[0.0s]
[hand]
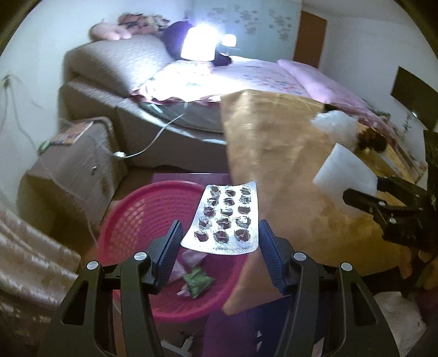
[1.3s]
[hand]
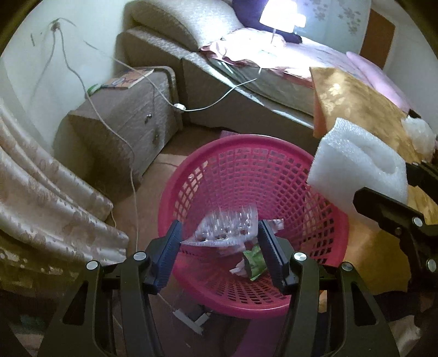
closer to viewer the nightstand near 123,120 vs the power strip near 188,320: power strip
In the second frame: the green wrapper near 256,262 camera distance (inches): 10.0
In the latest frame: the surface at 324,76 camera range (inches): 10.8
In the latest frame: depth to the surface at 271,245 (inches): 3.4
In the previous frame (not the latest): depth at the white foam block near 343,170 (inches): 6.2
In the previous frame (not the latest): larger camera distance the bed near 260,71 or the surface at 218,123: bed near 260,71
